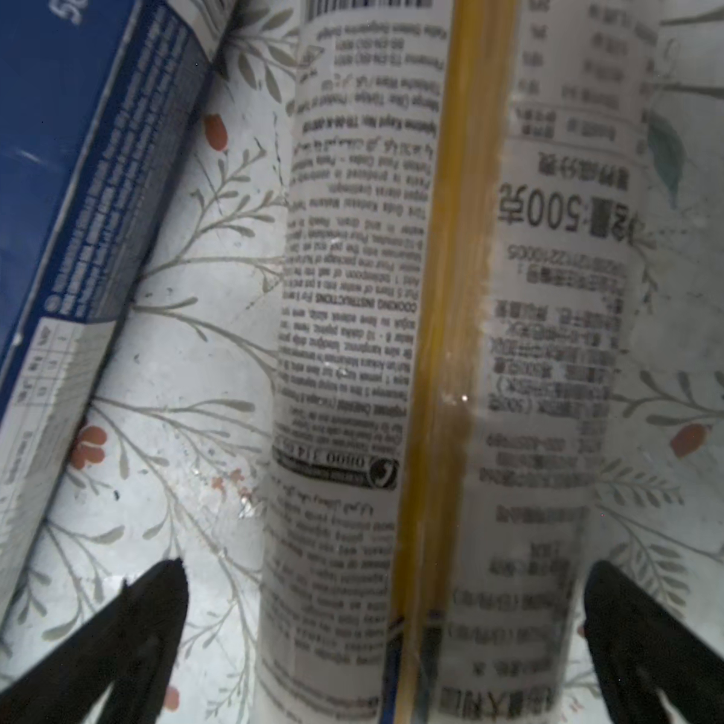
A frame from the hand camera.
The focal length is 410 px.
Hey, is the dark-ended bag @ x=360, y=282 within 1 in of your fingertips right now?

No.

